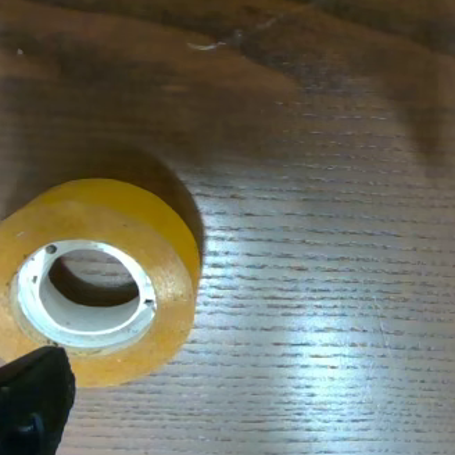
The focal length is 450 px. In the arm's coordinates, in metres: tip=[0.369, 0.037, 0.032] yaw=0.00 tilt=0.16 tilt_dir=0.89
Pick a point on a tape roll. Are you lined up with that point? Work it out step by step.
Tape roll: pixel (103, 215)
Going straight down, the gripper lands at: (268, 277)
Offset right in the picture ≈ -0.040 m
Offset up in the picture ≈ 0.028 m
Picture right, in the arm's axes = (cos(yaw), sin(yaw)) = (cos(0.00), sin(0.00)) = (1.000, 0.000)
Picture up, in the arm's axes = (-sin(yaw), cos(yaw)) = (0.000, 1.000)
Move = offset right × picture right + offset up × picture up = -0.040 × (1.000, 0.000) + 0.028 × (0.000, 1.000) = (-0.040, 0.028) m
Goal = tip + move = (0.369, 0.037) + (-0.040, 0.028) = (0.329, 0.065) m
Distance to move = √((-0.040)² + 0.028²) = 0.049 m
Lined up (within 0.02 m)? 0.049 ≥ 0.02, so no
